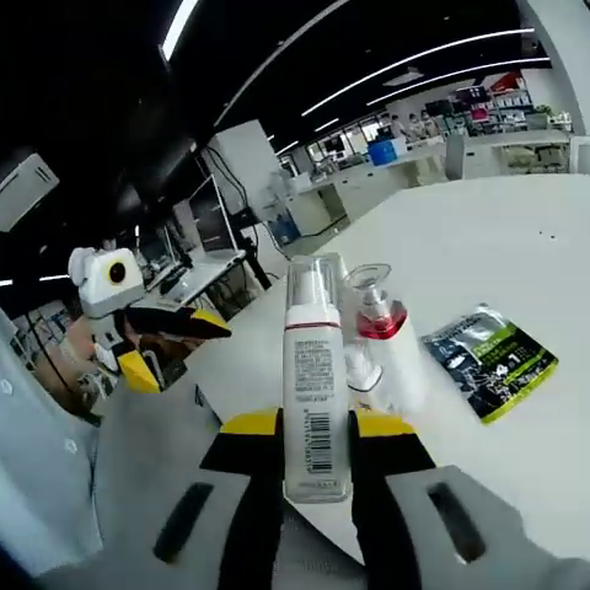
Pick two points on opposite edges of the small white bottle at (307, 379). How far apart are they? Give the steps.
True size ≈ 2.7 cm
Endpoints: (284, 380), (346, 379)
Apparent size = √((346 - 284)² + (380 - 379)²) = 62 px
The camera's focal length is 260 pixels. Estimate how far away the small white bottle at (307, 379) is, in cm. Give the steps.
Depth = focal length · true size / apparent size = 260 · 2.7 / 62 = 11.3 cm
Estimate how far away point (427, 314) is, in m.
0.373
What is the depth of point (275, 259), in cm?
242.1
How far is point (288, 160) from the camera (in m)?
5.078
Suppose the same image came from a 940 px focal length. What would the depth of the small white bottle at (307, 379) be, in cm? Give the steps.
Depth = focal length · true size / apparent size = 940 · 2.7 / 62 = 40.9 cm
